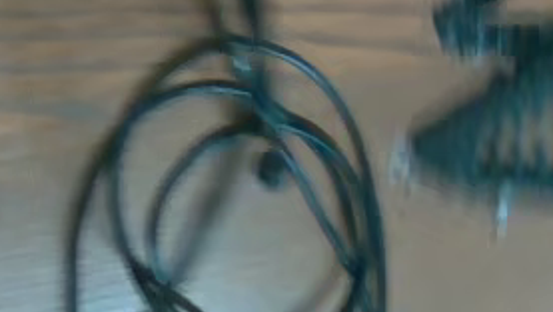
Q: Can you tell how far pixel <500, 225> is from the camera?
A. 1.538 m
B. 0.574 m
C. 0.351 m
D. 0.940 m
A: C
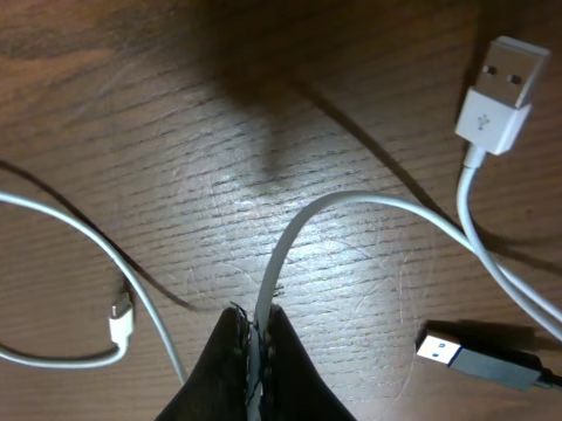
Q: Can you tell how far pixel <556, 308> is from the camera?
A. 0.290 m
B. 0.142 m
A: B
